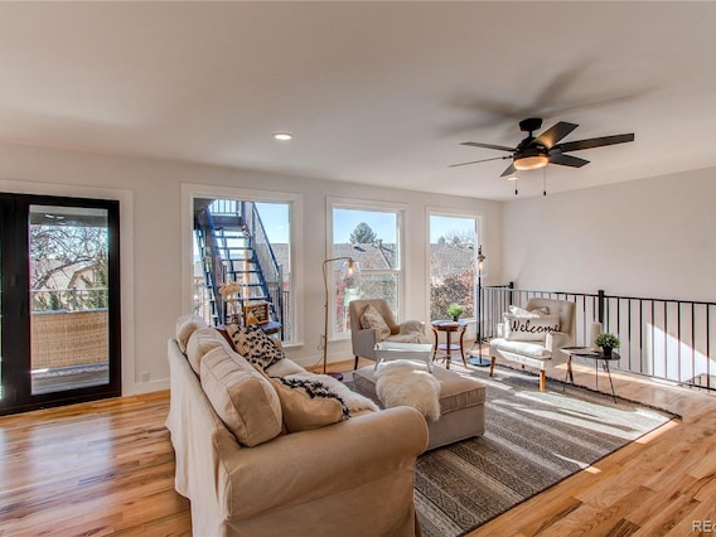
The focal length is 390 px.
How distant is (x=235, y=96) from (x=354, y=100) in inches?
31.1

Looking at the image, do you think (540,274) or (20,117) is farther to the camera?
(540,274)

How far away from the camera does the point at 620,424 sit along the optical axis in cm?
313

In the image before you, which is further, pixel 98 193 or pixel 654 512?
pixel 98 193

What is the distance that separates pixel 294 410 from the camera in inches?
64.3

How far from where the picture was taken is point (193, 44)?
1.97m

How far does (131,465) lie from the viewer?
8.62 ft

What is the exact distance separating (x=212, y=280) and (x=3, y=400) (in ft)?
7.86

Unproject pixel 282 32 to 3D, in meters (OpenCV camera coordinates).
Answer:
(-0.35, -1.13, 1.86)

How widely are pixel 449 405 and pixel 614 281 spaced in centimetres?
405

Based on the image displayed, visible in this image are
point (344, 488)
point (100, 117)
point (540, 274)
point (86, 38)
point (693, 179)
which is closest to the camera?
point (344, 488)

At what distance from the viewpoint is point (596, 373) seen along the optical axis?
4355 mm

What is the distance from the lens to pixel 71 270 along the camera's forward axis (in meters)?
3.85

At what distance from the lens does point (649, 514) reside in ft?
6.56

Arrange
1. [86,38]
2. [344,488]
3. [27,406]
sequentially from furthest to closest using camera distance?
1. [27,406]
2. [86,38]
3. [344,488]

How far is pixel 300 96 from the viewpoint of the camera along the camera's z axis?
8.43 ft

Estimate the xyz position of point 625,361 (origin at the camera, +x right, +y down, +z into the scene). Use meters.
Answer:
(3.71, 1.28, 5.23)

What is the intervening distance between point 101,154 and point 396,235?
12.3 feet

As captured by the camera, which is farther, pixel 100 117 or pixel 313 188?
pixel 313 188

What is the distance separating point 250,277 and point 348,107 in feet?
10.2

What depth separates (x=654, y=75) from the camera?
2227 millimetres

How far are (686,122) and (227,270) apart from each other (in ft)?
16.8

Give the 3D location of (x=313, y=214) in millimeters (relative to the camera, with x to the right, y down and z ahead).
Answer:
(-572, -694, 5034)
